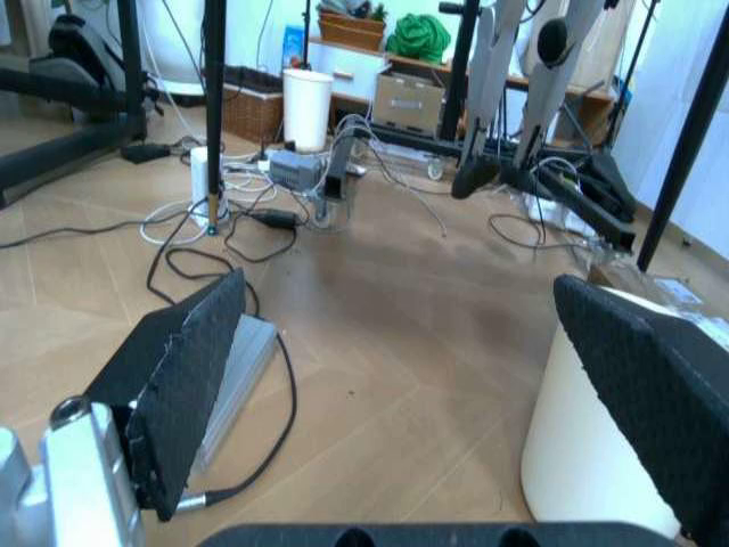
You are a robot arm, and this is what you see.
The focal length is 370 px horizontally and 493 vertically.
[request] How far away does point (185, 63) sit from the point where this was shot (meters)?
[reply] 2.139 meters
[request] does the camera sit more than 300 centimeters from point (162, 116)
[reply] nope
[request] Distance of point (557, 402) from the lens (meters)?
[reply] 0.500 meters
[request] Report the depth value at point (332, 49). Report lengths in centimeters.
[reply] 215.3 centimeters
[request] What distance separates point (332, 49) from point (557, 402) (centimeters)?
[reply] 204.4 centimeters
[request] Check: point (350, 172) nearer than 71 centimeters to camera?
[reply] nope
